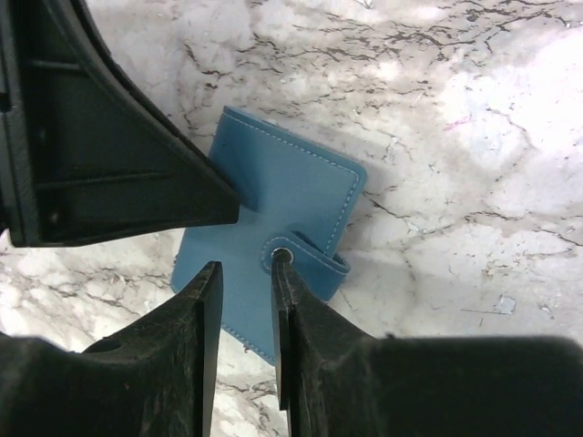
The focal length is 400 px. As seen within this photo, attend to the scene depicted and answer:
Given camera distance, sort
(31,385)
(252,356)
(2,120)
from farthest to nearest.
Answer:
(252,356), (2,120), (31,385)

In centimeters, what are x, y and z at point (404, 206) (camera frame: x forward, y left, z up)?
(17.6, -4.9, 0.5)

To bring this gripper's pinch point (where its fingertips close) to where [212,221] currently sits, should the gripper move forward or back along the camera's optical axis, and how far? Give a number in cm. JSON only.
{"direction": "forward", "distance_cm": 2.1}

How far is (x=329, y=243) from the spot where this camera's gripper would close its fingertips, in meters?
0.040

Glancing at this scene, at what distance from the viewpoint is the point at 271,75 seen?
0.187 metres

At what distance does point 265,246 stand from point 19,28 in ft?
0.397

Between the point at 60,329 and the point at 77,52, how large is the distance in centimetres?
24.4

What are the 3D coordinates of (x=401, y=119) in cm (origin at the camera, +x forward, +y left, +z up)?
(17.0, -4.6, 4.2)

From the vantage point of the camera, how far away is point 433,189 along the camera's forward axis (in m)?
0.170

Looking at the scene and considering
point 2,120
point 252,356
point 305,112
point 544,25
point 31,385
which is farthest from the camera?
point 252,356

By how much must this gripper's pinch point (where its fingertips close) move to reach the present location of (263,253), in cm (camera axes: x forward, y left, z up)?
(3.6, -0.3, 0.3)

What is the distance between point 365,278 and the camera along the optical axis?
0.189m

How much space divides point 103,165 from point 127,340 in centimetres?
9.0

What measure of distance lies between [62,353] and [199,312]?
60mm

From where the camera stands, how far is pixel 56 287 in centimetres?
27.9

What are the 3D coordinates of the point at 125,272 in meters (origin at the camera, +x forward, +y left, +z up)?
(0.249, 0.108, -0.035)

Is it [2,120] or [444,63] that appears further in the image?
[444,63]

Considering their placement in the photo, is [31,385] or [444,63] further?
[444,63]

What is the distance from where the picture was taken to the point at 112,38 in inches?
8.59

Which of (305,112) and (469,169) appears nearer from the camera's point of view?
(469,169)

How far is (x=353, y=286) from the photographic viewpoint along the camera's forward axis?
19.1 centimetres

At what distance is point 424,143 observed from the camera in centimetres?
16.8

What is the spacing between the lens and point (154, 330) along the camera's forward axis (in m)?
0.081

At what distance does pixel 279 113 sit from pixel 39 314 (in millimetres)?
251

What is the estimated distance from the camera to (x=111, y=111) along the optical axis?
13.5 cm

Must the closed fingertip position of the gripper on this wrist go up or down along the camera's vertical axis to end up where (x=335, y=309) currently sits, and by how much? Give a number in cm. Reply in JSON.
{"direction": "down", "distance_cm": 2.6}

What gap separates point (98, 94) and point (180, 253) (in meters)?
0.098
